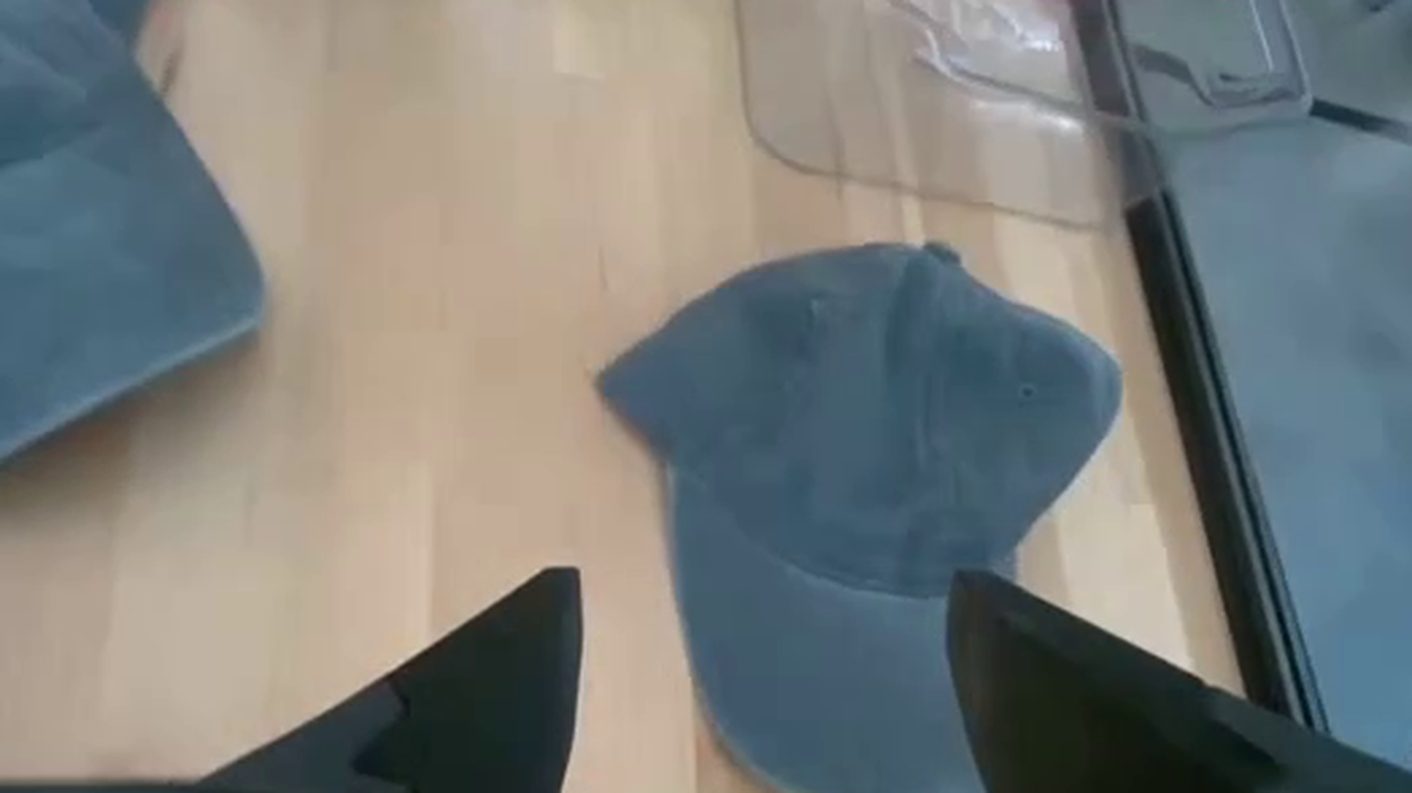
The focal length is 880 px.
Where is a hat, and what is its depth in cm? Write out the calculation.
Position in the image: (873, 408)
Endpoints: (734, 750), (910, 246)
Span in pixels = √((910 - 734)² + (750 - 246)²) = 534 px
Physical span ≈ 20.1 cm
Depth = focal length · physical span / span in pixels = 880 · 20.1 / 534 = 33.1 cm
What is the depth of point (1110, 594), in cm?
40.8
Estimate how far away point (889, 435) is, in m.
0.316
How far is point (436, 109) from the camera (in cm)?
35.7
